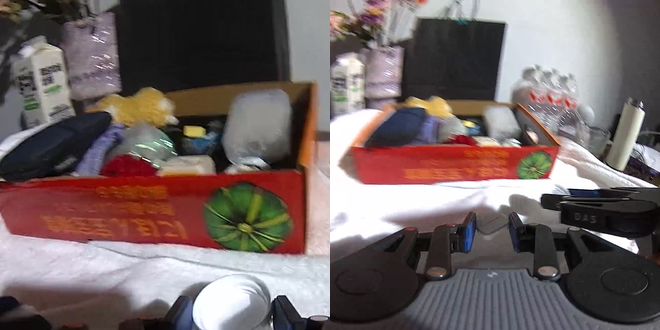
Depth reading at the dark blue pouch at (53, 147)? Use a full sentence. The range from the camera to the dark blue pouch at (53, 147) is 29.2 centimetres.
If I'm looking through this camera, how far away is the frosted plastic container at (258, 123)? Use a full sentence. Judging by eye, the frosted plastic container at (258, 123) is 31.2 centimetres from the camera.
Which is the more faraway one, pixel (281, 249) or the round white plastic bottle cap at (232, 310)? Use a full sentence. Of pixel (281, 249) and the round white plastic bottle cap at (232, 310), the more remote from the camera is pixel (281, 249).
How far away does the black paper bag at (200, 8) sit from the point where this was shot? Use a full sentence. The distance from the camera to the black paper bag at (200, 8) is 43.2 centimetres.
